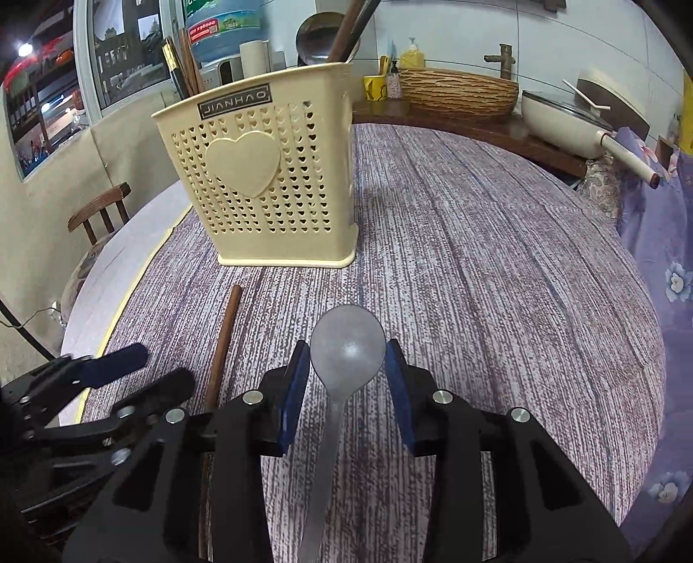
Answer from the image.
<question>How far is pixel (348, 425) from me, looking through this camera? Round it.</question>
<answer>Approximately 13cm.</answer>
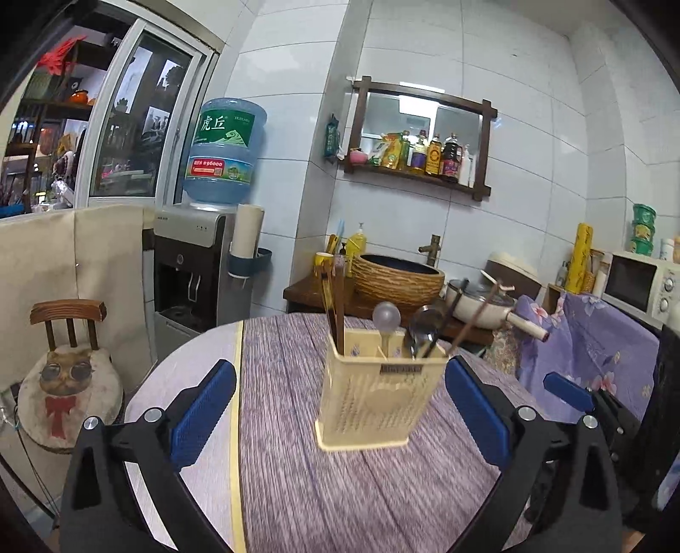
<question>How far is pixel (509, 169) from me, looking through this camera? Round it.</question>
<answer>Approximately 104cm.</answer>
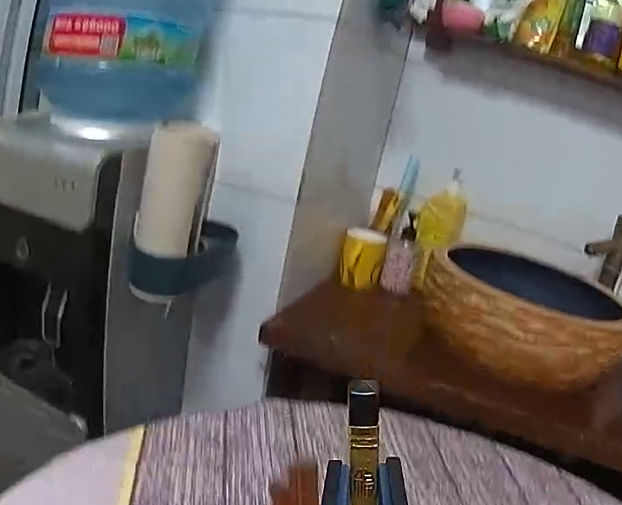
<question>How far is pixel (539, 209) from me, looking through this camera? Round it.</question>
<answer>Approximately 105cm.</answer>
